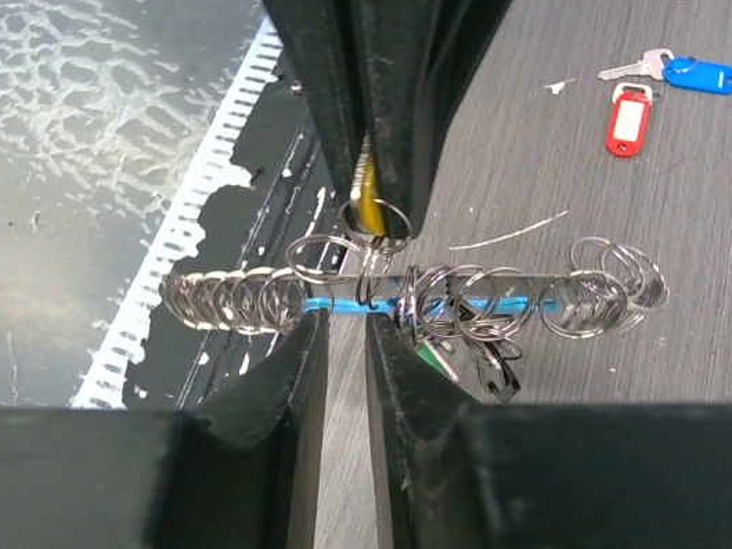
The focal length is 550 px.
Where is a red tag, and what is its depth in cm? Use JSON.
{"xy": [633, 105], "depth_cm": 36.2}
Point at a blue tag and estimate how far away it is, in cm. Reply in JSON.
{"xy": [688, 72], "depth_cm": 36.8}
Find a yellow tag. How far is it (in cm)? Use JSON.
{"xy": [368, 209], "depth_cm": 11.9}
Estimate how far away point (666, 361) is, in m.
0.308
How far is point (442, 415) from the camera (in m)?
0.078
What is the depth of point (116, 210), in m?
0.386
